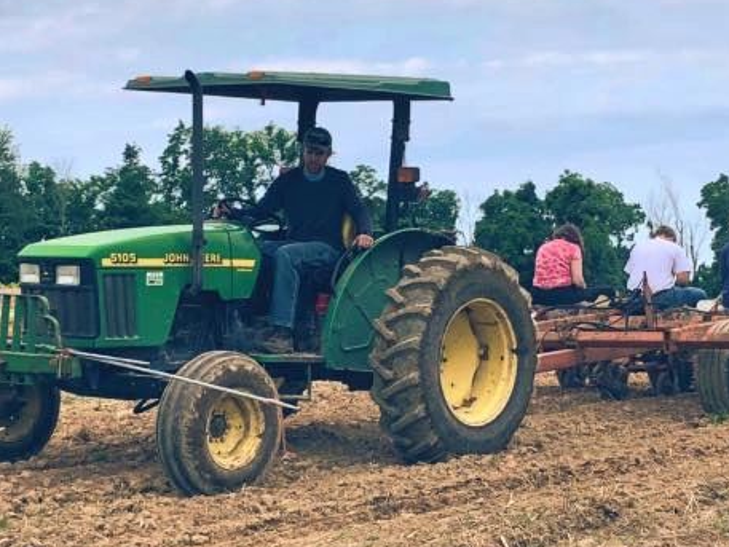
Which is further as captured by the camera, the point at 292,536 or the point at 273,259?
the point at 273,259

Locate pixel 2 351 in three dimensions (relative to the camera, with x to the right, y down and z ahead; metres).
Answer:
(-2.25, 0.49, 9.45)

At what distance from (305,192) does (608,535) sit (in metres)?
3.67

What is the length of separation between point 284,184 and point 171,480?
2447mm

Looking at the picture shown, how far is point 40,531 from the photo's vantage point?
8029 millimetres

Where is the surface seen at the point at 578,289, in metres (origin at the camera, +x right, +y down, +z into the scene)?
(2.08, 0.16, 14.51)

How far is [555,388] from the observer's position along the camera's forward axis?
15054mm

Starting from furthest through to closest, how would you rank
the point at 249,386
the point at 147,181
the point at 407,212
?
the point at 147,181 → the point at 407,212 → the point at 249,386

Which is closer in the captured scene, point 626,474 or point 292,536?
point 292,536

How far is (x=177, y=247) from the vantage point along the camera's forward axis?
953 centimetres

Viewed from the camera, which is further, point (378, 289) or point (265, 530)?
point (378, 289)

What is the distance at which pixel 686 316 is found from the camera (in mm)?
12896

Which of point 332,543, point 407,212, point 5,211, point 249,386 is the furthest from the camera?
point 5,211

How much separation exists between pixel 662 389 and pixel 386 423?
17.3ft

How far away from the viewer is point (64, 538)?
792 cm

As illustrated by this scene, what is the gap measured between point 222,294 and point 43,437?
1734mm

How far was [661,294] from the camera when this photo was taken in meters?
14.3

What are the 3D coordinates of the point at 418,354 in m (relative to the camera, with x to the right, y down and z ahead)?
(0.35, 0.52, 9.53)

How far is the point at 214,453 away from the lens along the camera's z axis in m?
8.96

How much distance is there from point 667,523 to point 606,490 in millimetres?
907

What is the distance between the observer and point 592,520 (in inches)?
308

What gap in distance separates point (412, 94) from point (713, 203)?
36353mm

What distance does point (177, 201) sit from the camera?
73.0 ft
